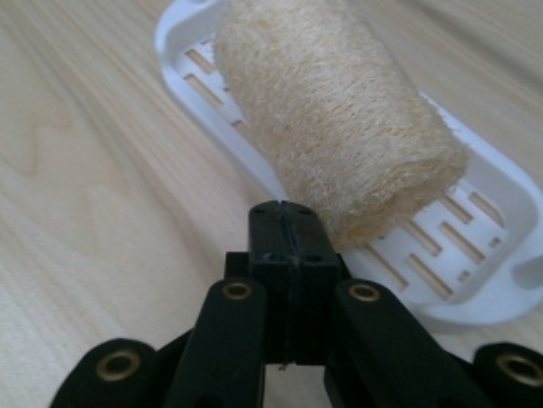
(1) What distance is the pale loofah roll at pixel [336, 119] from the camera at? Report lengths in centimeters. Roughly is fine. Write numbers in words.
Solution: eleven centimetres
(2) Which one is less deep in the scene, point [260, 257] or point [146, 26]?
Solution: point [260, 257]
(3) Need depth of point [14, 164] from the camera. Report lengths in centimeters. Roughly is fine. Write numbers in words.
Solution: thirteen centimetres
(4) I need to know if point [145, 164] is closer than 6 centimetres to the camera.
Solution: no
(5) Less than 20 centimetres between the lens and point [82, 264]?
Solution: yes
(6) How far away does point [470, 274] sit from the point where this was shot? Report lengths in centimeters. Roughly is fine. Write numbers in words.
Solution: thirteen centimetres
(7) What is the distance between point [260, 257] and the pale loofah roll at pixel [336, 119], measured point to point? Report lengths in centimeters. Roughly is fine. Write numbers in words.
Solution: five centimetres
